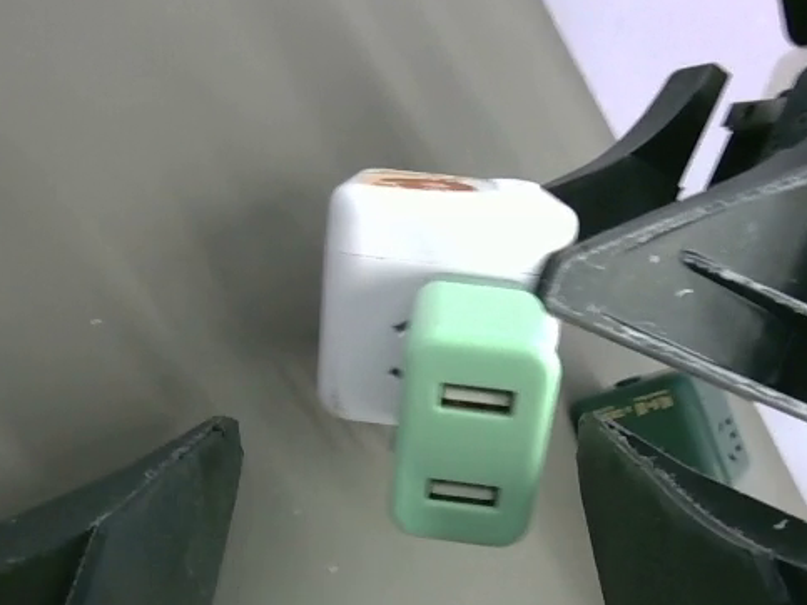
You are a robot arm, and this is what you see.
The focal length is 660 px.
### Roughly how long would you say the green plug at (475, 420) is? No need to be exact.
Maybe 5 centimetres.

